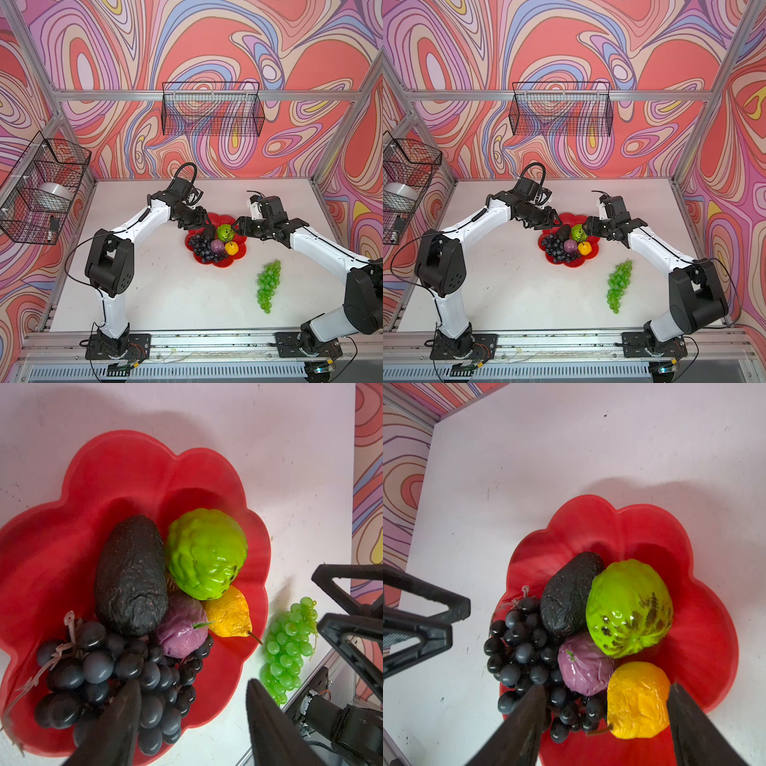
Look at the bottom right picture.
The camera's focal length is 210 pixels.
You point straight at the wrinkled yellow-orange fruit located at (639, 699) after moving 2.6 centimetres to the right and 6.4 centimetres down.
The small crinkled purple ball located at (583, 665) lies to the gripper's left.
The along-axis distance from the fingertips to the small crinkled purple ball located at (583, 665) works out to 7.4 centimetres.
